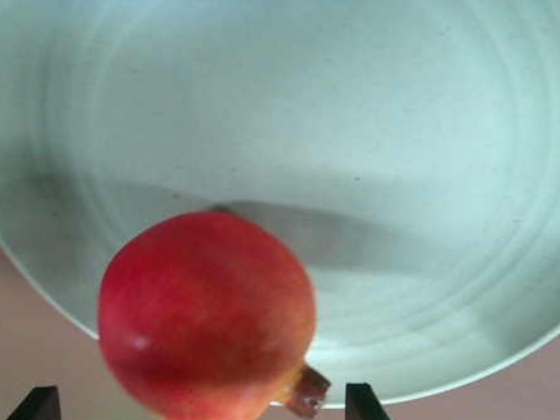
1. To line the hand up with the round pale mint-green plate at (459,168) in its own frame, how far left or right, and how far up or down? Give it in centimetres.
Shift 8.7 centimetres to the right and 7.7 centimetres up.
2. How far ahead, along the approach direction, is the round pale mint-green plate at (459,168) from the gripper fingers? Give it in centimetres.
The round pale mint-green plate at (459,168): 0.8 centimetres.
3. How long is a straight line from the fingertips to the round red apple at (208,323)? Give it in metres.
Around 0.025 metres, I'd say.
